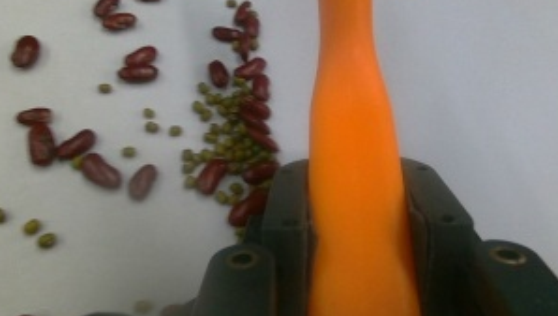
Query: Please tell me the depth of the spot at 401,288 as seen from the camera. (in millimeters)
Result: Approx. 73 millimeters.
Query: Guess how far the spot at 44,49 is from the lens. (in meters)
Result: Approx. 0.178 meters.
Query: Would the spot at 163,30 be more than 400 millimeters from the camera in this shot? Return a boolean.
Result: False
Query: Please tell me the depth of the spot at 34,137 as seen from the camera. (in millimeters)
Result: Approx. 153 millimeters.
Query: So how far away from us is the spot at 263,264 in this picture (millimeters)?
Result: Approx. 69 millimeters.
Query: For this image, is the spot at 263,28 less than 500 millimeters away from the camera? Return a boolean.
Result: True
